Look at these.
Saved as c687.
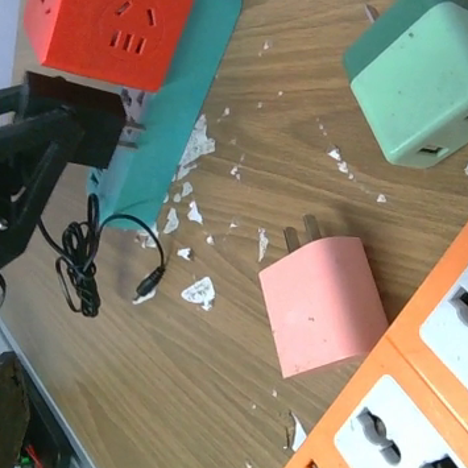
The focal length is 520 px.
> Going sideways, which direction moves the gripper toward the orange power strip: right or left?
Right.
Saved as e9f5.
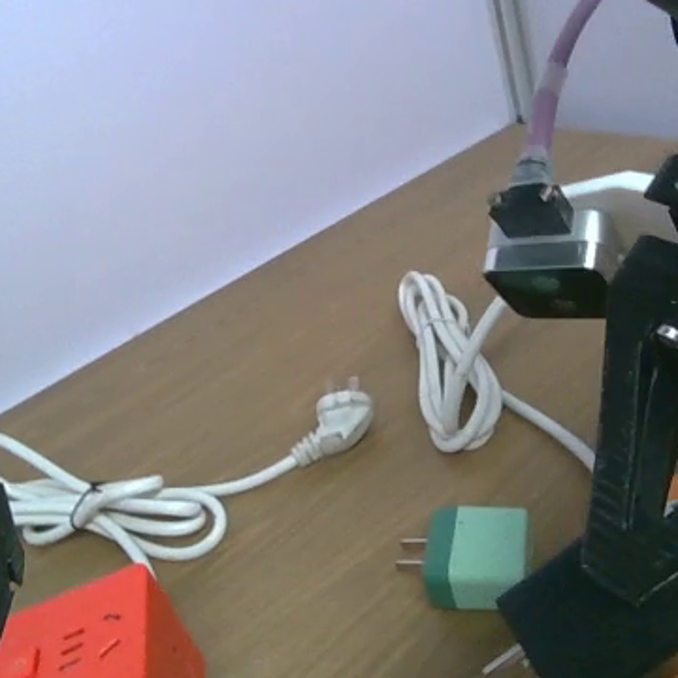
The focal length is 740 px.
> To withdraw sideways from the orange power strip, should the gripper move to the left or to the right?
Right.
